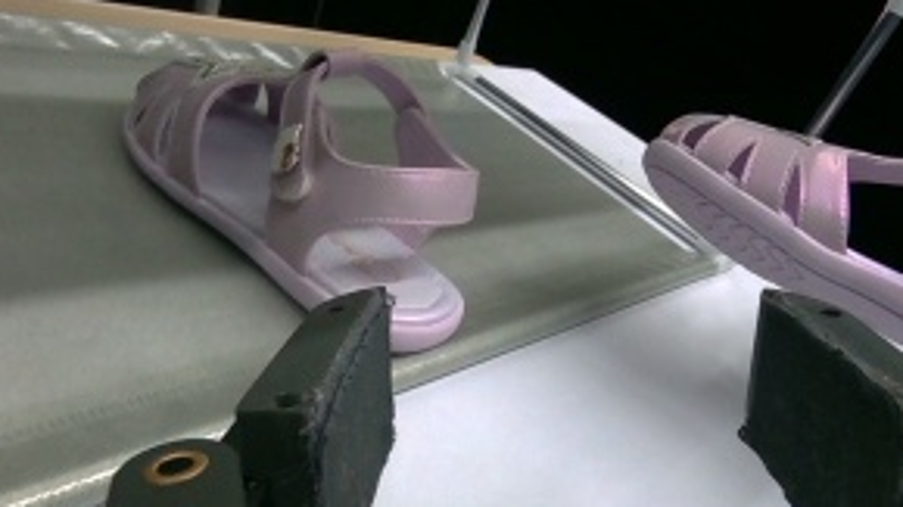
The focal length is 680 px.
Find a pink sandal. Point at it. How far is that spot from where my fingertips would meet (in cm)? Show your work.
Where the fingertips would meet: at (571, 337), depth ≈ 11.4 cm
Pink sandal: at (331, 219), depth ≈ 20.3 cm
Forward = object depth - fingertip depth = 20.3 - 11.4 = 8.9 cm
Right of the fingertips ≈ -6.4 cm
Down from the fingertips ≈ -3.0 cm
Distance = sqrt(forward^2 + right^2 + down^2) = sqrt(8.9^2 + (-6.4)^2 + (-3.0)^2) = 11.4 cm
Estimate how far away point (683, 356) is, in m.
0.312
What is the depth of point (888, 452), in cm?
7.6
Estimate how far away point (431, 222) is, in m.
0.206
